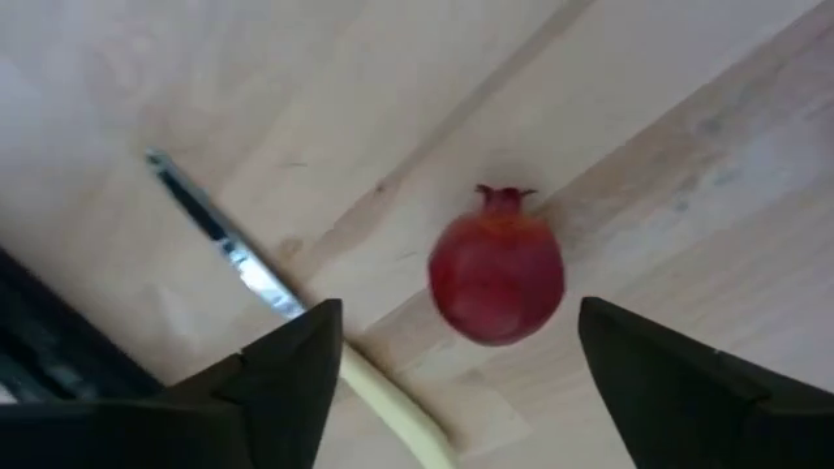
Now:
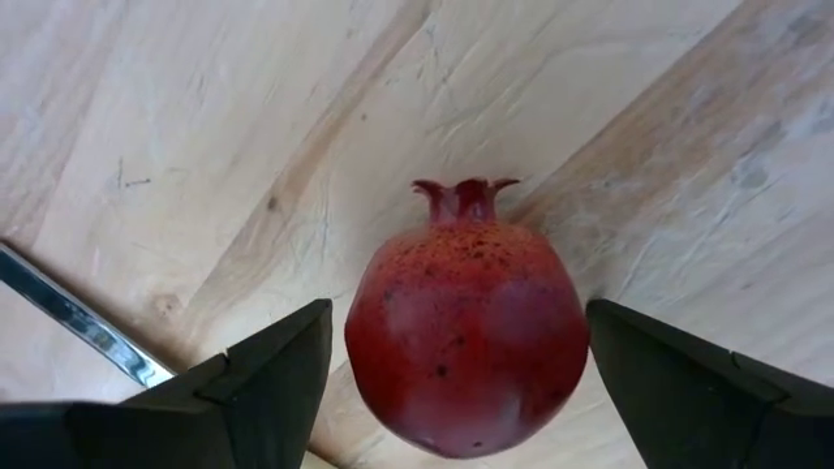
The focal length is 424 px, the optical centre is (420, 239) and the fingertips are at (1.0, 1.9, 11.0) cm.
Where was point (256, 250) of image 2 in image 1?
[364, 217]
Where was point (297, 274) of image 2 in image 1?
[390, 236]
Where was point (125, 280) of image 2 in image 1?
[270, 227]
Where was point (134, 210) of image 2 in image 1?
[289, 182]
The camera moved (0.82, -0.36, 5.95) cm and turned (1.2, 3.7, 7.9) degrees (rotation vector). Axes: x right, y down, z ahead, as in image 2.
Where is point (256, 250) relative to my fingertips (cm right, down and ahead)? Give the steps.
Same point in image 1: (364, 217)
Lens distortion: small
With the camera's turn undone = (364, 217) rotated by (-1.2, -3.7, -7.9) degrees = (334, 236)
Parallax in x = 334 − 256 = 78 px
Pixels from centre = 334 − 420 = -86 px
Depth = (focal length × move right − pixels from centre × move ahead) ÷ parallax = (424 × 0.82 − (-86) × 5.95) ÷ 78 = (347.68 − (-511.7)) ÷ 78 = 859.38 ÷ 78 = 11.0 cm
Right of the camera = (x − centre x) × depth ÷ focal length = (256 − 420) × 11.0 ÷ 424 = -4.3 cm
Down from the camera = (y − centre y) × depth ÷ focal length = (250 − 239) × 11.0 ÷ 424 = 0.3 cm
Offset = (right, down, depth) − fingertips = (-4.3, 0.3, 11.0) − (1.0, 1.9, 11.0) = (-5.3, -1.6, 0.0) cm
Would closing now pinch that exact spot? no
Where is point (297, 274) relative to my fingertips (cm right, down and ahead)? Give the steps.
Same point in image 1: (390, 236)
Lens distortion: small
With the camera's turn undone = (390, 236) rotated by (-1.2, -3.7, -7.9) degrees = (363, 251)
Parallax in x = 363 − 297 = 66 px
Pixels from centre = 363 − 420 = -57 px
Depth = (focal length × move right − pixels from centre × move ahead) ÷ parallax = (424 × 0.82 − (-57) × 5.95) ÷ 66 = (347.68 − (-339.15)) ÷ 66 = 686.83 ÷ 66 = 10.4 cm
Right of the camera = (x − centre x) × depth ÷ focal length = (297 − 420) × 10.4 ÷ 424 = -3.0 cm
Down from the camera = (y − centre y) × depth ÷ focal length = (274 − 239) × 10.4 ÷ 424 = 0.9 cm
Offset = (right, down, depth) − fingertips = (-3.0, 0.9, 10.4) − (1.0, 1.9, 11.0) = (-4.0, -1.0, -0.6) cm
Would closing now pinch that exact spot? maybe
